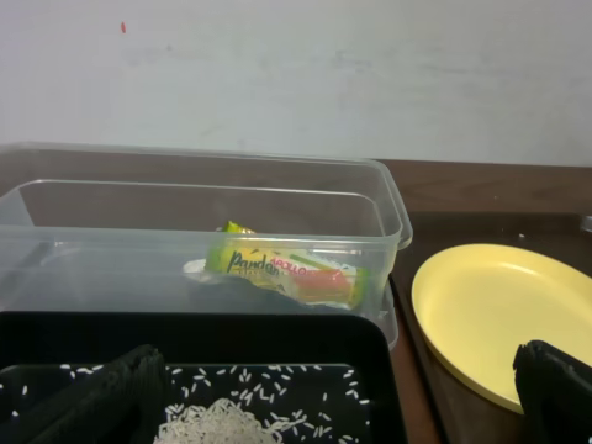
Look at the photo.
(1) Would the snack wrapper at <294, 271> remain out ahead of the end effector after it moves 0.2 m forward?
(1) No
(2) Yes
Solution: 1
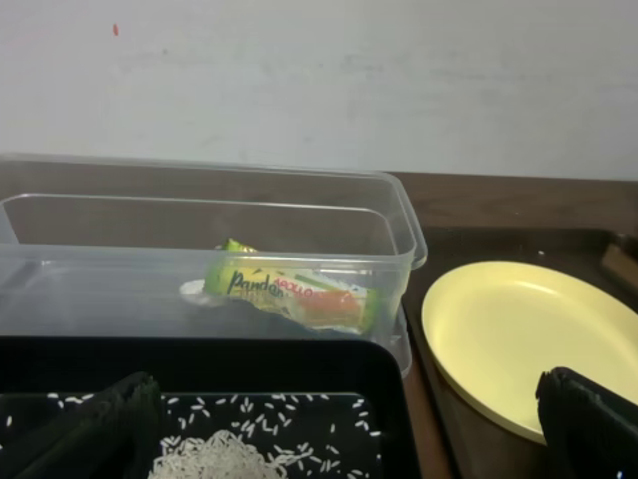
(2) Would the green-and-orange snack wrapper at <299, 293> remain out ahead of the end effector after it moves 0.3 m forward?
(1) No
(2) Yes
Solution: 1
